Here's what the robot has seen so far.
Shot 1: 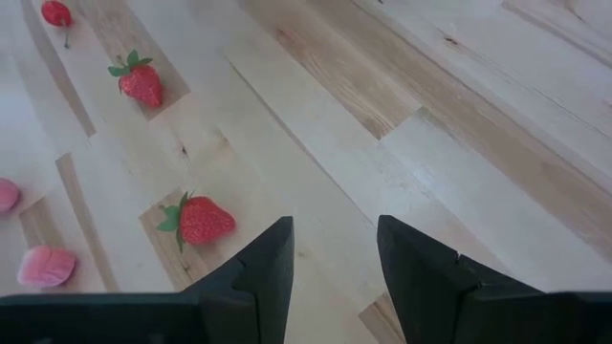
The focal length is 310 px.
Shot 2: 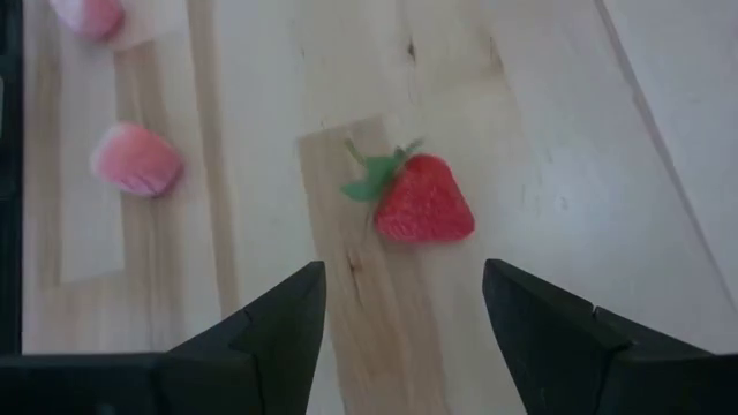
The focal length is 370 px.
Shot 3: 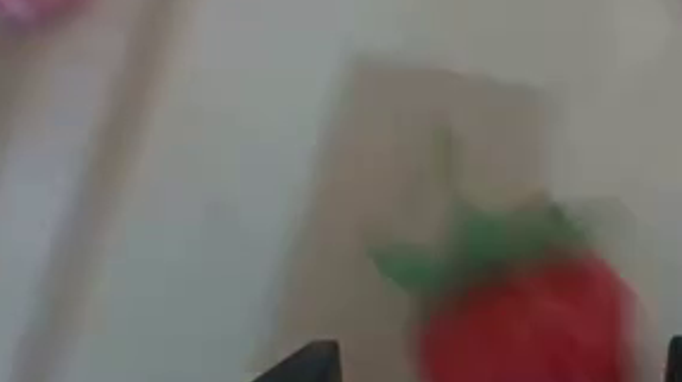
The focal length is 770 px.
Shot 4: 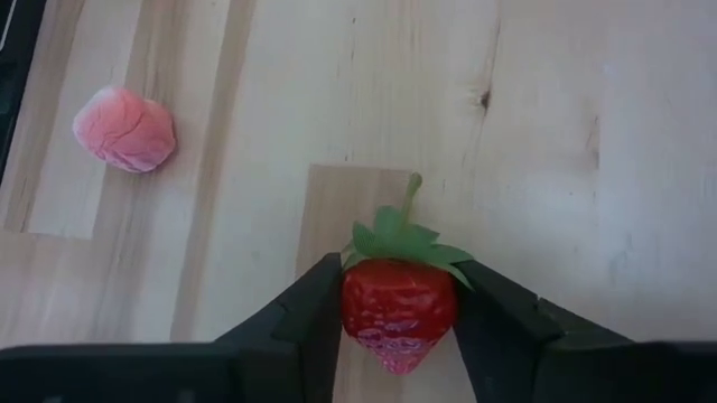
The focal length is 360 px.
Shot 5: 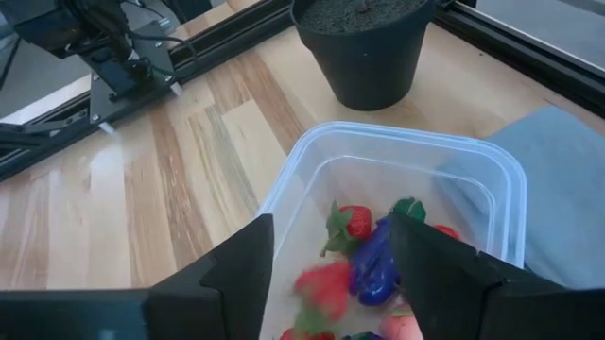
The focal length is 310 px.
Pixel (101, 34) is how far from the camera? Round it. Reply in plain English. From where the picture was taken, pixel (101, 34) is about 14 inches away.
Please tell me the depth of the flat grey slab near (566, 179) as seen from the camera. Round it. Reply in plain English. The picture puts the flat grey slab near (566, 179) at a depth of 8 inches.
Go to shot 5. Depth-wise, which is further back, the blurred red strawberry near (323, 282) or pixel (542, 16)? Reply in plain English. Of the blurred red strawberry near (323, 282) and pixel (542, 16), the more distant from the viewpoint is pixel (542, 16).
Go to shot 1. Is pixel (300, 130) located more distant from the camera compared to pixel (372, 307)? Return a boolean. true
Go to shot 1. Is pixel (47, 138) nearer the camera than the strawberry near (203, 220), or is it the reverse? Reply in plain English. Between pixel (47, 138) and the strawberry near (203, 220), the lens is nearest to the strawberry near (203, 220).
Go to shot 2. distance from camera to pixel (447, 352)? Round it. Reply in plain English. Seen from the camera, pixel (447, 352) lies at a depth of 5 inches.
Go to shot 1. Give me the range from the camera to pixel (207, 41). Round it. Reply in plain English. The camera depth at pixel (207, 41) is 12 inches.
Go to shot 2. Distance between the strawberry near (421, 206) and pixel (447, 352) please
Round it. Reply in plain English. A string stretched from the strawberry near (421, 206) to pixel (447, 352) would measure 2 inches.
